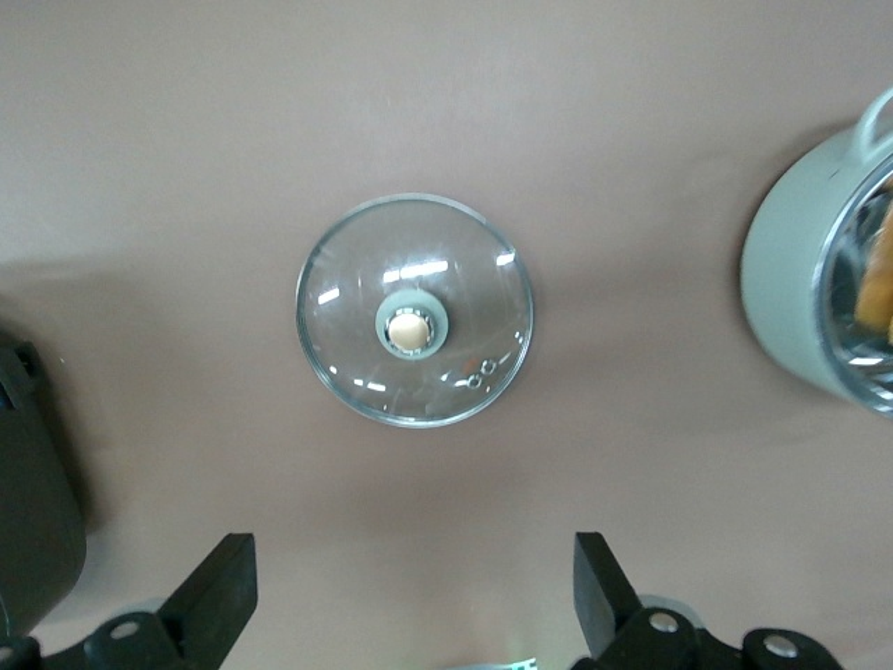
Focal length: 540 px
<question>need to line up on the pot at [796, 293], how much each way
A. 28 cm to the right / 8 cm up
B. 28 cm to the left / 8 cm up
C. 28 cm to the right / 8 cm down
D. 28 cm to the left / 8 cm down</question>
<answer>A</answer>
<question>How far is the lid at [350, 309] displaced sideways from the gripper fingers?
A. 9 cm to the right
B. 9 cm to the left</question>
<answer>B</answer>
<question>How far past the fingertips, in the pointing direction, is the pot?
A. 44 cm
B. 27 cm</question>
<answer>B</answer>
<question>how far ahead along the gripper direction is the lid
A. 64 cm
B. 39 cm
C. 24 cm</question>
<answer>B</answer>
<question>In the eye-in-hand camera, how far vertically is the lid from the gripper's approach line?
A. 6 cm down
B. 6 cm up</question>
<answer>B</answer>
